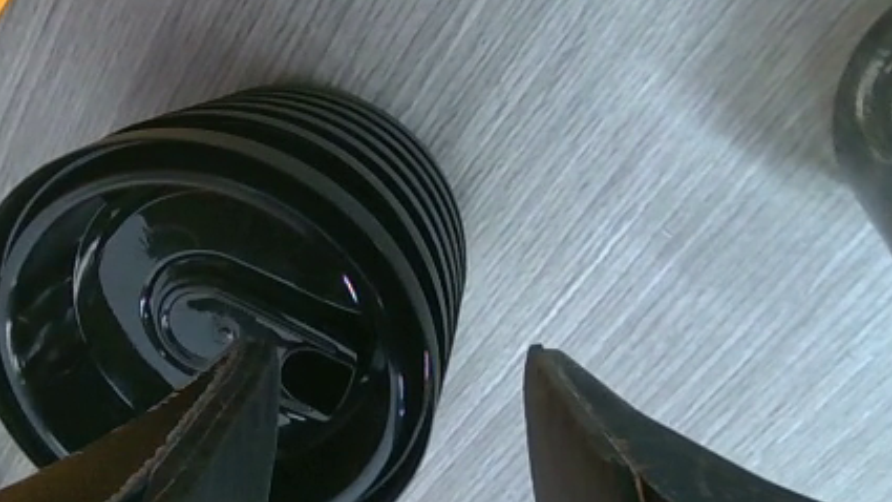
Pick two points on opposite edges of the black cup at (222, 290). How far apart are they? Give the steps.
Real size ≈ 8.2 cm
Endpoints: (5, 203), (441, 379)
Size in the image = √((441 - 5)² + (379 - 203)²) = 470 px
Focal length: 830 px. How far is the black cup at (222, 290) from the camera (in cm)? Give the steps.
Depth = focal length · real size / size in the image = 830 · 8.2 / 470 = 14.5 cm
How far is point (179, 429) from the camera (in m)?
0.10
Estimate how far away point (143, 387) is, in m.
0.17
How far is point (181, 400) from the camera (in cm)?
10.9
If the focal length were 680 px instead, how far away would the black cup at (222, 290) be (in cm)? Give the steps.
Depth = focal length · real size / size in the image = 680 · 8.2 / 470 = 11.9 cm
